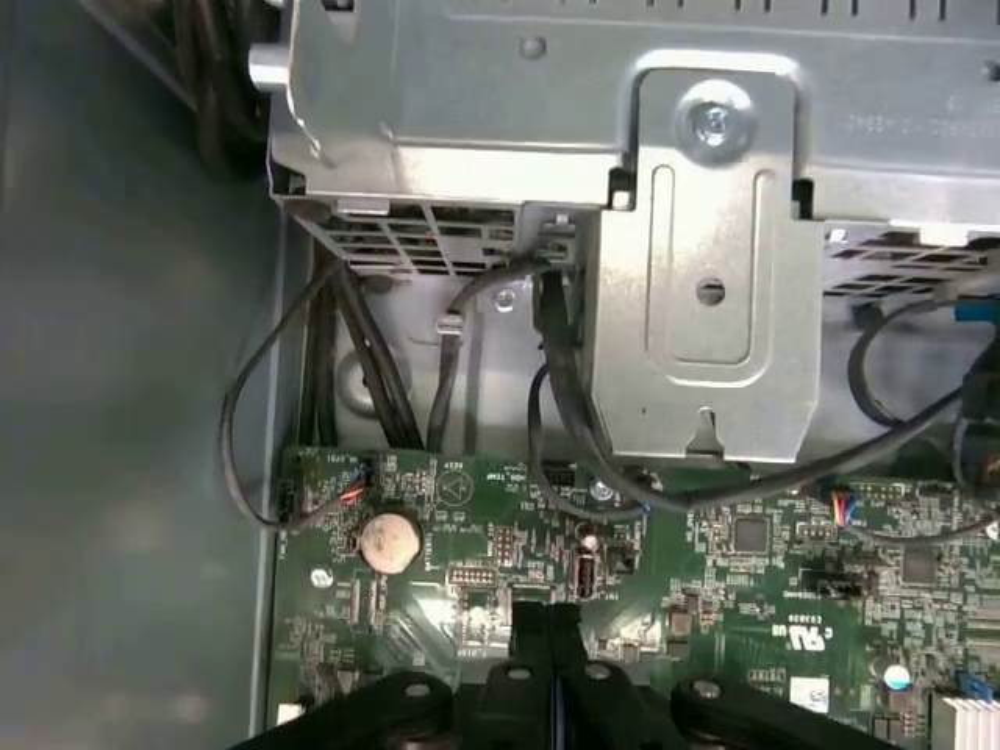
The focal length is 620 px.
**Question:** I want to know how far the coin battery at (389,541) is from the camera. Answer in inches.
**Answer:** Approximately 8.1 inches

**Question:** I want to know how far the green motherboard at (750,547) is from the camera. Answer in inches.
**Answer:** Approximately 8.3 inches

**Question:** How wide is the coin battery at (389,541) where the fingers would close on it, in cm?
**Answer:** Approximately 2.0 centimetres

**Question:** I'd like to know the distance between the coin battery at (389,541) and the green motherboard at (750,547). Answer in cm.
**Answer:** Approximately 12.2 centimetres

